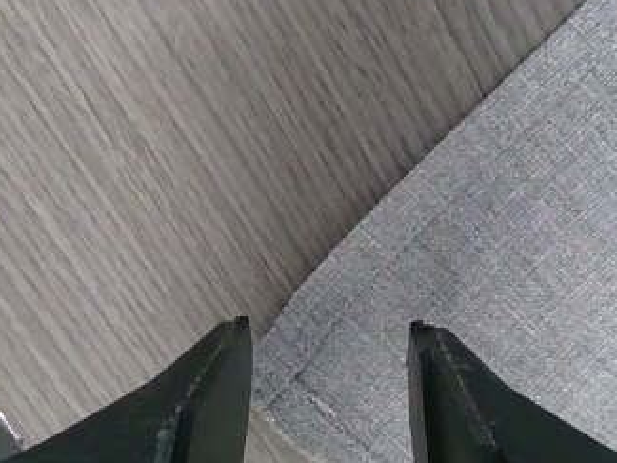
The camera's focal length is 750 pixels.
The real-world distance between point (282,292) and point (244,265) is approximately 10 millimetres.
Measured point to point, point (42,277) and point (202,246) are 36 millimetres apart.
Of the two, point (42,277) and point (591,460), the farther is point (42,277).
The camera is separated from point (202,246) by 161 millimetres.
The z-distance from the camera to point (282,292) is 163 millimetres.
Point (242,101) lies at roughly 153 millimetres from the camera.
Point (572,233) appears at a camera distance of 157 millimetres.
